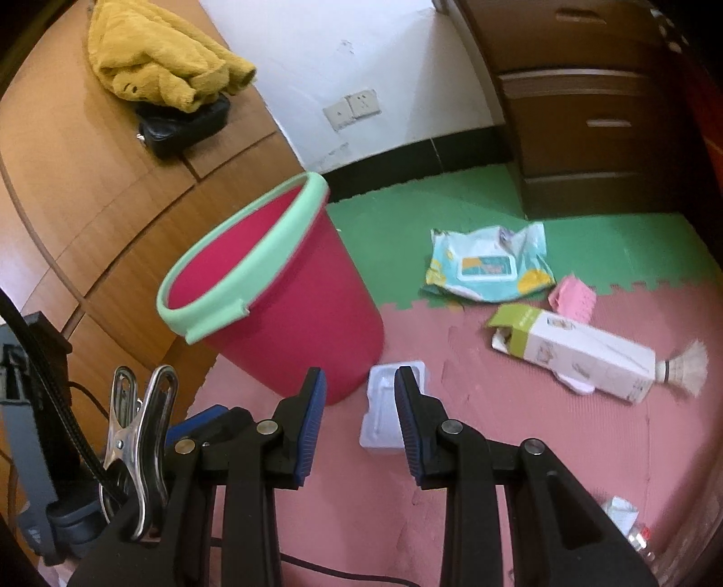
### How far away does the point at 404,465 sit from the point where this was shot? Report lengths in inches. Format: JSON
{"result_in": 11.1}

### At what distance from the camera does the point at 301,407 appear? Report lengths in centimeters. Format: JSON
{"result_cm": 9.0}

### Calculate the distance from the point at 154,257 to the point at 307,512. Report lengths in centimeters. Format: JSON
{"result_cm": 55.7}

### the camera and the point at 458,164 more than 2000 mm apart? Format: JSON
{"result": false}

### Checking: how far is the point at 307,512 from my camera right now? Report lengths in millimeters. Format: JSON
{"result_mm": 279}

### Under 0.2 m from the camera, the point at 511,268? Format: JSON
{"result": false}

